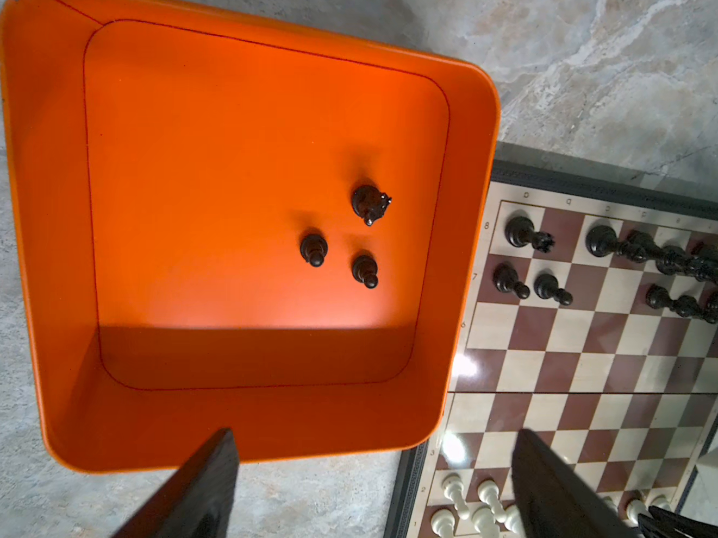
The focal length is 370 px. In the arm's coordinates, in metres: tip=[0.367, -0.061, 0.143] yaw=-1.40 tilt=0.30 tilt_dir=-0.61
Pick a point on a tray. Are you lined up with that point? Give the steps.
Tray: pixel (45, 239)
Where the gripper would land: (323, 268)
Offset right in the picture ~ -0.113 m
Offset up in the picture ~ 0.036 m
Picture right, in the arm's axes = (cos(yaw), sin(yaw)) = (cos(-1.40), sin(-1.40)) = (0.170, -0.985)
Picture up, in the arm's axes = (-sin(yaw), cos(yaw)) = (0.985, 0.170)
Move = offset right * picture right + offset up * picture up = -0.113 * (0.170, -0.985) + 0.036 * (0.985, 0.170) = (0.016, 0.117) m
Goal = tip + move = (0.367, -0.061) + (0.016, 0.117) = (0.383, 0.056) m
Distance to move = sqrt(0.016**2 + 0.117**2) = 0.118 m
Lined up (within 0.02 m)? 0.118 >= 0.02, so no
